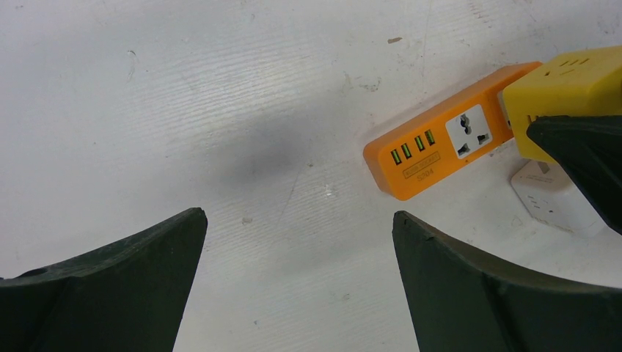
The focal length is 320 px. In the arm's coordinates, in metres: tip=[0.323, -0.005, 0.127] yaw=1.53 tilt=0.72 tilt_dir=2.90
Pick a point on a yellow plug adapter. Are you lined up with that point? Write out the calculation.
Yellow plug adapter: at (573, 87)
Spot straight below the gripper: (279, 174)
Offset right in the image ≈ 0.162 m
Offset up in the image ≈ 0.064 m
Image right, in the arm's axes = (cos(yaw), sin(yaw)) = (cos(1.53), sin(1.53)) = (0.041, 0.999)
Image up, in the arm's axes = (-sin(yaw), cos(yaw)) = (-0.999, 0.041)
Move = offset right × image right + offset up × image up = 0.162 × (0.041, 0.999) + 0.064 × (-0.999, 0.041) = (-0.057, 0.164) m
Goal = tip + move = (0.323, -0.005) + (-0.057, 0.164) = (0.266, 0.159) m
Distance to move = √((-0.057)² + 0.164²) = 0.174 m
Lined up (within 0.02 m)? 0.174 ≥ 0.02, so no
